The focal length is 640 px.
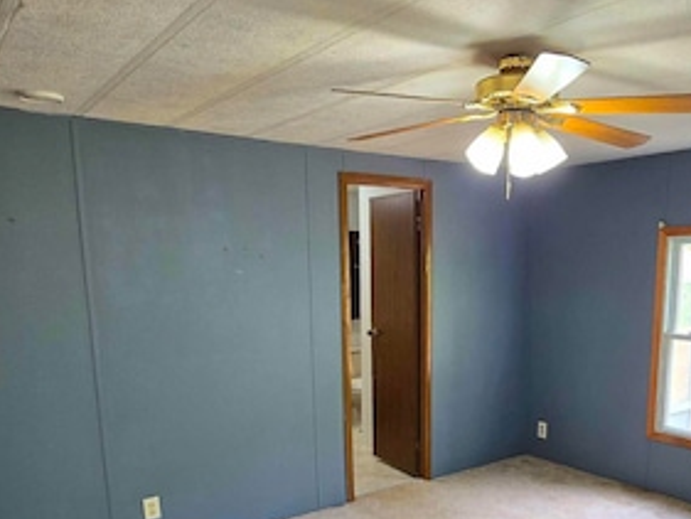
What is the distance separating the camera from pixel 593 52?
218cm

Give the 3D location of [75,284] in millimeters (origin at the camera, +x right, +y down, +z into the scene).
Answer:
(-1268, 165, 3408)

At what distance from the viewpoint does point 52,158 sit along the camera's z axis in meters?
3.40

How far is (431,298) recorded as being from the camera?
449 centimetres

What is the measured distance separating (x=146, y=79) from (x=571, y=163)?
2963mm

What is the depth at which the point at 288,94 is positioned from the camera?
2.86 m

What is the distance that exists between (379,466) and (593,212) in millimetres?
2502

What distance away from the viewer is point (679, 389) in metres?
3.96

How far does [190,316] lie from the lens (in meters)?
3.68

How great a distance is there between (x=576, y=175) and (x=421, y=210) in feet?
3.78

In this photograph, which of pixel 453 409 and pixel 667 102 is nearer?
pixel 667 102

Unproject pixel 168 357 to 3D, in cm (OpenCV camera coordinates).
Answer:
(-92, 56, 361)

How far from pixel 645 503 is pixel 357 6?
350cm

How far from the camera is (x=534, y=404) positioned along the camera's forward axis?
4881 millimetres

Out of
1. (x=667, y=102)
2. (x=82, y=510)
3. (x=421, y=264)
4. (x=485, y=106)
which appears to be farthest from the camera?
(x=421, y=264)

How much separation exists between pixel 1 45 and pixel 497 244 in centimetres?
329

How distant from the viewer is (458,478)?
14.8 ft

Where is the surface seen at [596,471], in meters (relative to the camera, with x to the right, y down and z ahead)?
(1.86, 1.56, 4.36)

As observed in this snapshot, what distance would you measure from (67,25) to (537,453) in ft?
13.6

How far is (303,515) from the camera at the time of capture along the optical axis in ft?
12.9

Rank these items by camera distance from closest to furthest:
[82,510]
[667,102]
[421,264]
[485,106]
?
[667,102] → [485,106] → [82,510] → [421,264]

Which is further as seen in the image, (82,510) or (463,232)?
(463,232)

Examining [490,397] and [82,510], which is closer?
[82,510]
